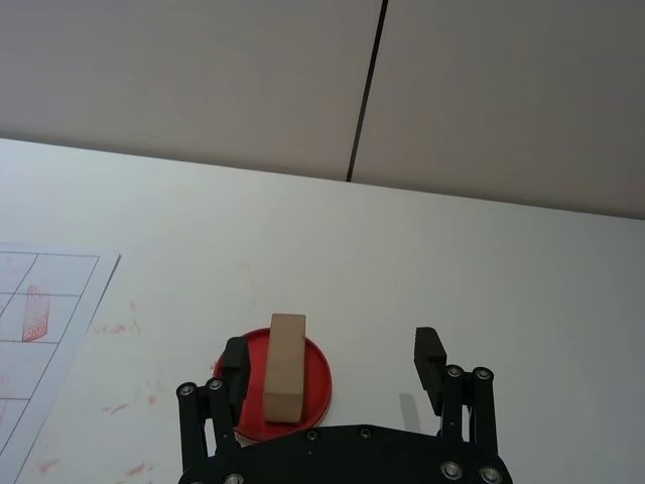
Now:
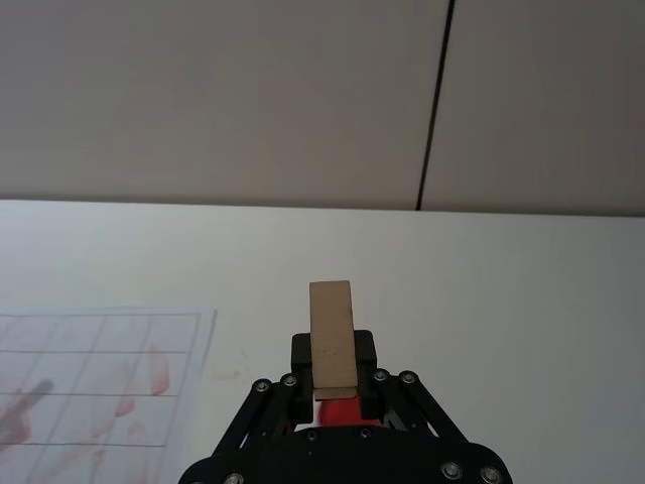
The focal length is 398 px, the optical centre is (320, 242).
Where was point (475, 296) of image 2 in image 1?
[397, 265]
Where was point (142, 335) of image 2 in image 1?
[21, 276]
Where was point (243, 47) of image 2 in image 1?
out of view
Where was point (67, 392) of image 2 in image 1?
out of view
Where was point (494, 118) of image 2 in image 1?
[428, 91]
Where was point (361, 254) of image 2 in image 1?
[286, 216]
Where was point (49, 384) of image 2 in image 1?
out of view
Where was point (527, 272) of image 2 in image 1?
[447, 248]
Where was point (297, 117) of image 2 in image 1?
[233, 62]
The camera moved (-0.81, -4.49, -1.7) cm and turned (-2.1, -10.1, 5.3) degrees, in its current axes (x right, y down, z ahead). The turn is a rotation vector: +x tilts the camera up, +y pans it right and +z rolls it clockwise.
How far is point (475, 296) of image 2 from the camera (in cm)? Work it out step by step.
In image 1: (397, 265)
Lens distortion: small
Corrected for the turn = (397, 265) rotated by (2.1, 10.1, -5.3) degrees = (474, 240)
Disparity in y = 240 - 296 = -56 px
Pixels from centre = 240 - 242 = -2 px
Depth = (focal length × move down - pixels from centre × move ahead) / disparity = (398 × (-4.49) - (-2) × (-1.7)) / (-56) = (-1787.02 - 3.4) / (-56) = -1790.42 / (-56) = 32.0 cm
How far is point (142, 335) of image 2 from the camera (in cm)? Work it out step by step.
In image 1: (21, 276)
Lens distortion: small
Corrected for the turn = (21, 276) rotated by (2.1, 10.1, -5.3) degrees = (123, 280)
Disparity in y = 280 - 335 = -55 px
Pixels from centre = 280 - 242 = 38 px
Depth = (focal length × move down - pixels from centre × move ahead) / disparity = (398 × (-4.49) - 38 × (-1.7)) / (-55) = (-1787.02 - (-64.6)) / (-55) = -1722.42 / (-55) = 31.3 cm
